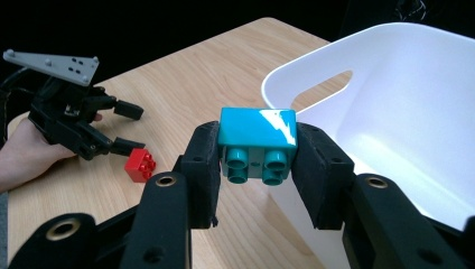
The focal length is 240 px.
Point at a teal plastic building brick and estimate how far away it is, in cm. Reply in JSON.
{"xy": [258, 130], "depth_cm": 9.9}
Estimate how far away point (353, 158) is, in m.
0.299
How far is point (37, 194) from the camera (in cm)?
31.6
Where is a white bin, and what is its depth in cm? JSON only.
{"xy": [398, 118], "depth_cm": 27.5}
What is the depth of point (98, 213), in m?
0.288
